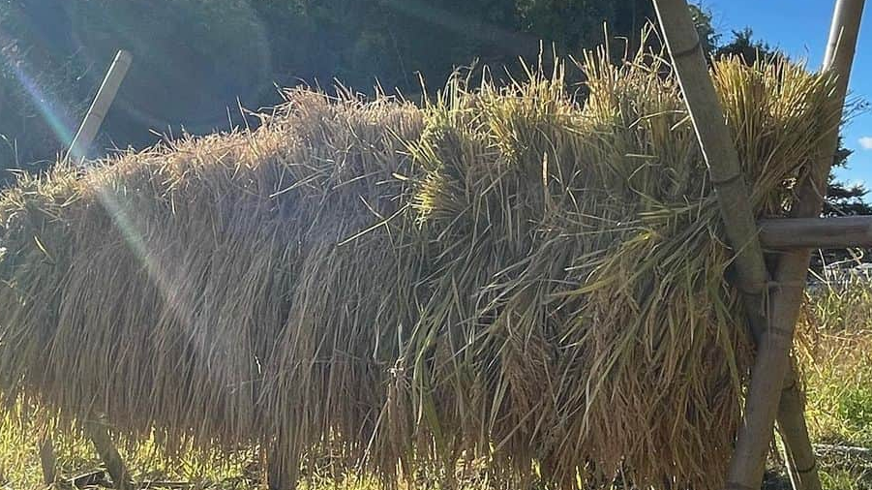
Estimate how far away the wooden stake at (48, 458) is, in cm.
432.0
